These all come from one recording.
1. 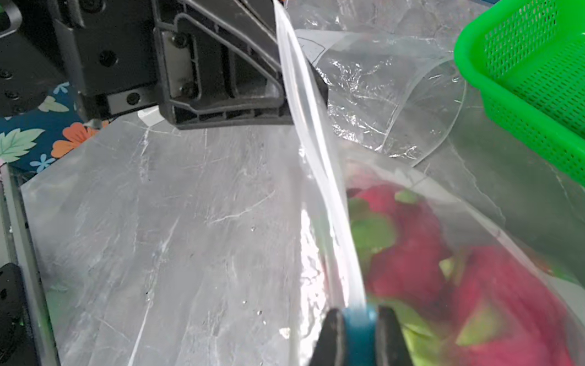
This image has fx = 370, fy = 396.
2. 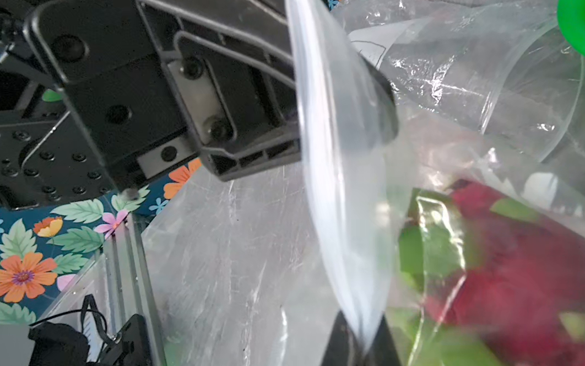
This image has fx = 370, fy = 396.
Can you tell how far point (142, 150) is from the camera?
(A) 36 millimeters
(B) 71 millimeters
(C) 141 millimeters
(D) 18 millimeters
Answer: C
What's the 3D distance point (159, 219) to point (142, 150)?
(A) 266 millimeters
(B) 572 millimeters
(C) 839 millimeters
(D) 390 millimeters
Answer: B
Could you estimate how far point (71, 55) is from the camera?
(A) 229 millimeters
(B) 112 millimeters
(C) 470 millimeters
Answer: B
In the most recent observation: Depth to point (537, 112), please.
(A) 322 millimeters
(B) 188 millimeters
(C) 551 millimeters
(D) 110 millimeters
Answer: A
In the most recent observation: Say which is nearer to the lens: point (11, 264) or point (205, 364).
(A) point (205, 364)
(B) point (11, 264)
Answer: A
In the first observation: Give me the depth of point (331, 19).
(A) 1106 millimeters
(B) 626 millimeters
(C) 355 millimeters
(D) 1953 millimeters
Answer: B
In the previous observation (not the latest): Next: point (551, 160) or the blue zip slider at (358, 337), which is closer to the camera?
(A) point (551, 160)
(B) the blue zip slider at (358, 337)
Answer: B
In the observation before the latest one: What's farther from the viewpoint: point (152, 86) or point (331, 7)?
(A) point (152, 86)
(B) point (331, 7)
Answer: B
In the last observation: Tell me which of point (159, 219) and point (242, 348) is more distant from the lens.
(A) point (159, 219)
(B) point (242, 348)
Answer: A
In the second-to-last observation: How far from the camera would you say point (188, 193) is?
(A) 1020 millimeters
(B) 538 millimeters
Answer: B
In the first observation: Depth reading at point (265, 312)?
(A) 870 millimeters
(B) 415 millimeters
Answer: B
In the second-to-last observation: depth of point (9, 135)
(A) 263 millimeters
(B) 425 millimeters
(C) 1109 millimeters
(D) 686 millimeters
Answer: D
